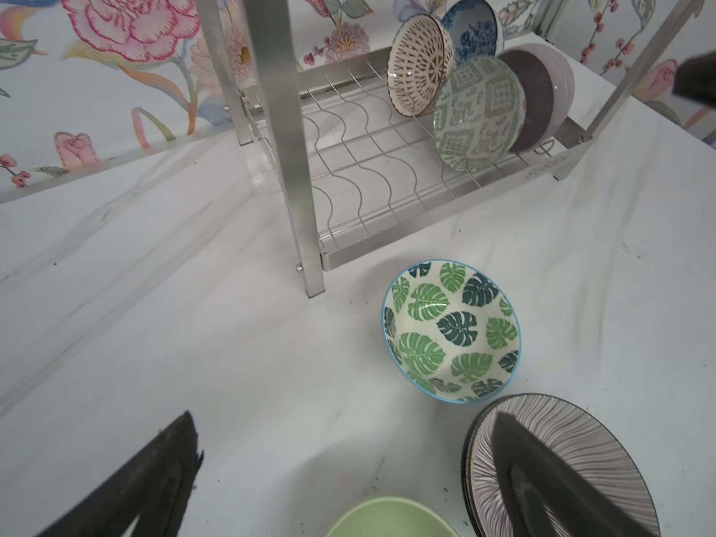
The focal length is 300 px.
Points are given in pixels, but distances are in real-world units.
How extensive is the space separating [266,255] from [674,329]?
0.462 meters

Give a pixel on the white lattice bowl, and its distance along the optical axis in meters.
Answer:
(419,65), 0.445 meters

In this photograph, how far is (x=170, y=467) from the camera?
0.260 feet

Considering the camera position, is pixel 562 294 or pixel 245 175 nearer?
pixel 562 294

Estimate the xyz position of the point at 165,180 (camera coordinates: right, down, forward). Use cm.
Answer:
(-27.3, -11.7, 41.2)

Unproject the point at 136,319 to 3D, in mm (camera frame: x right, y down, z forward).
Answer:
(-242, 51, 319)

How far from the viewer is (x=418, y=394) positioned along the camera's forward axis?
298 mm

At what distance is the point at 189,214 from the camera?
0.388 meters

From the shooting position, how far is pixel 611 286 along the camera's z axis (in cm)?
36.3

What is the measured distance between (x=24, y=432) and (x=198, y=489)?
0.567ft

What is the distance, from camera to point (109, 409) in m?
0.278

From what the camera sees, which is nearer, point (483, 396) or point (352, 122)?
point (483, 396)

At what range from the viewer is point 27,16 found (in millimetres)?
313

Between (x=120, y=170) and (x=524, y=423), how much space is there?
1.848 ft

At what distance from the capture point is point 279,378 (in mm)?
299

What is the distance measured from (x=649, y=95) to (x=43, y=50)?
955 millimetres

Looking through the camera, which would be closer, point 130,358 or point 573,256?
point 130,358

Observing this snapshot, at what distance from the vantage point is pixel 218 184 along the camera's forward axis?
41.4cm
